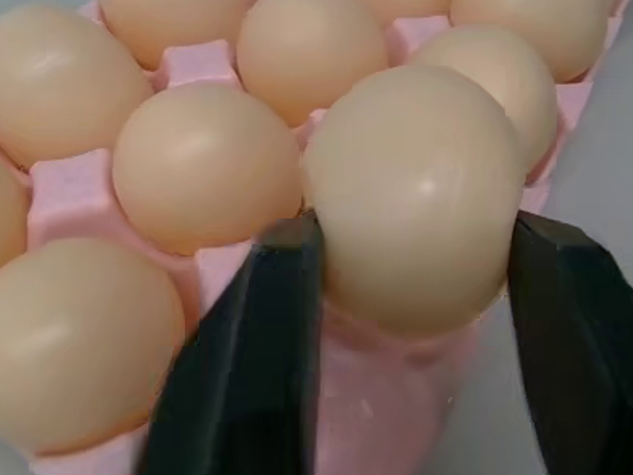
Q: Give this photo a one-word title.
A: Eggs
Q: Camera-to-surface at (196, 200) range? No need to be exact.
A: 12 cm
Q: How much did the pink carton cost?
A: I can't tell the carton's price from the photo.
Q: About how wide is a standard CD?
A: A standard CD is about 12 centimetres across.
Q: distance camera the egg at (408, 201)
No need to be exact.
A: 10 cm
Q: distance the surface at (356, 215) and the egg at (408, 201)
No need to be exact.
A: 1 cm
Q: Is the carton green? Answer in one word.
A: No
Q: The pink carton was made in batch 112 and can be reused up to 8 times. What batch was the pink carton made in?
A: Batch 112
